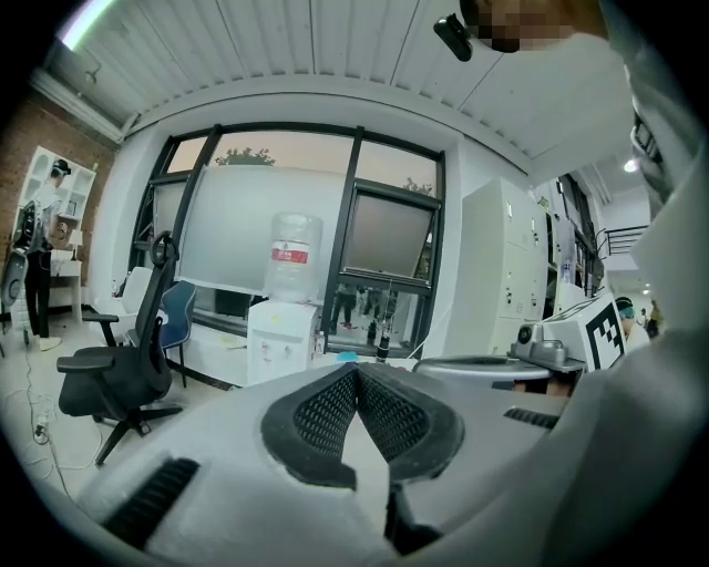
* **viewer distance to point 235,162:** 1.4 metres
* **point 277,151 camera depth:** 1.4 metres
* **measured depth of point 428,271:** 1.5 metres
* **foreground pick, point 290,360 vs point 431,342:** point 290,360
